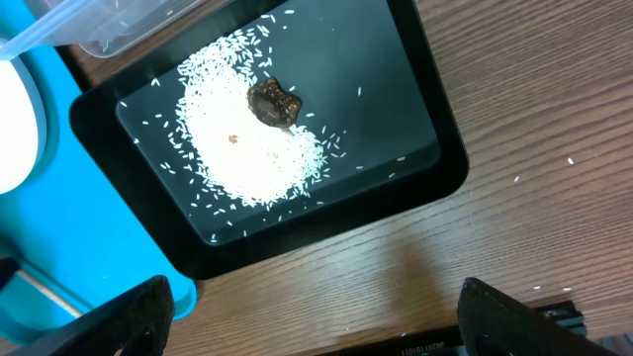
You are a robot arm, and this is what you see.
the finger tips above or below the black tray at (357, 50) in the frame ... below
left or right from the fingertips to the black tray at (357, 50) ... right
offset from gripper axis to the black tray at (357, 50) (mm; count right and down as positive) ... 32, -57
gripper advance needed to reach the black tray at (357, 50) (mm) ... 191
